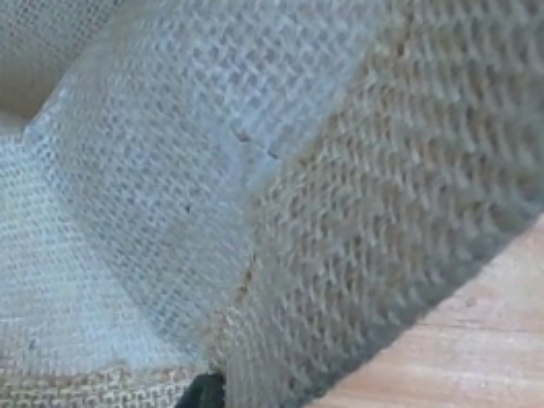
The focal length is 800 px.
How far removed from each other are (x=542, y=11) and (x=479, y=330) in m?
0.216

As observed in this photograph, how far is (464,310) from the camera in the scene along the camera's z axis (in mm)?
271

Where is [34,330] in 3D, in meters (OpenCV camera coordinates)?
(-0.052, 0.028, 0.174)

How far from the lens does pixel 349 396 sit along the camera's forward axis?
0.275 m

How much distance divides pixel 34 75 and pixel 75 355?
0.123 meters

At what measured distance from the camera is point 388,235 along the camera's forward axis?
0.088 metres

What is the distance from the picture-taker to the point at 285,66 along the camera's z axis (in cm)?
10.3

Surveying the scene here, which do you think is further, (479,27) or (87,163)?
(87,163)

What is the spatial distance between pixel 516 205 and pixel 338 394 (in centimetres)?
21.3

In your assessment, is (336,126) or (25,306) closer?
(336,126)

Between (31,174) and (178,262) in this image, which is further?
(31,174)

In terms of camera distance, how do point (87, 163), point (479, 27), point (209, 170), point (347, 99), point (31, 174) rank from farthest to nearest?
point (31, 174), point (87, 163), point (209, 170), point (347, 99), point (479, 27)

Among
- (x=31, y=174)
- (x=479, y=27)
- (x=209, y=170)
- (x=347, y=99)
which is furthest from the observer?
(x=31, y=174)

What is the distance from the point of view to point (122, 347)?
16.3cm

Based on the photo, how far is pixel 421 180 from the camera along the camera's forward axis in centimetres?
8.3

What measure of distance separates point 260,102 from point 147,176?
3.2 cm

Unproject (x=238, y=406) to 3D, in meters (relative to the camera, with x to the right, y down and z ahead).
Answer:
(-0.005, 0.031, 0.118)

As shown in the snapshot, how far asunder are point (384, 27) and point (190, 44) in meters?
0.033

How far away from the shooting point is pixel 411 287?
3.36 inches

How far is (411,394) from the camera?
272mm

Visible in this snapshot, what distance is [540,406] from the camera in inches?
10.51

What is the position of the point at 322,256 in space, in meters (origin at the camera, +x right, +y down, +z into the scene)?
(0.006, 0.007, 0.098)
